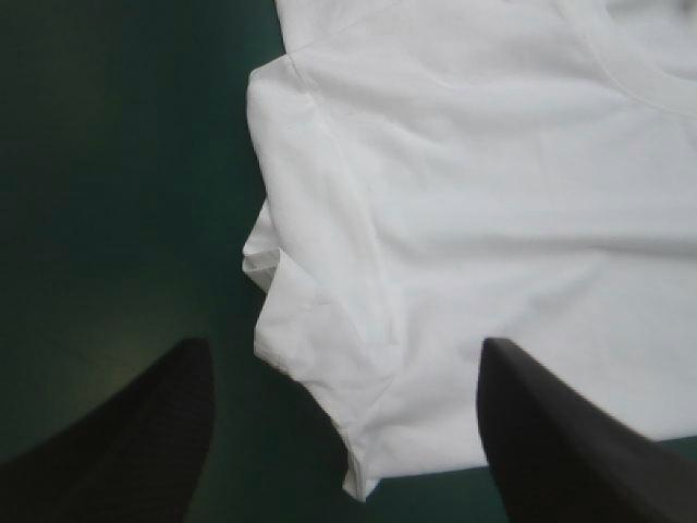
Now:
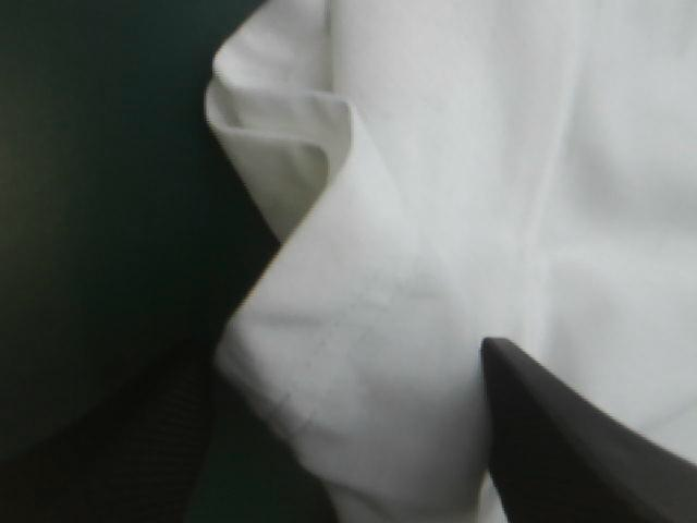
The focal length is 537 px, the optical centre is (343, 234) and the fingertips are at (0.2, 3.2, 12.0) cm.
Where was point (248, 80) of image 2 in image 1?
[253, 251]
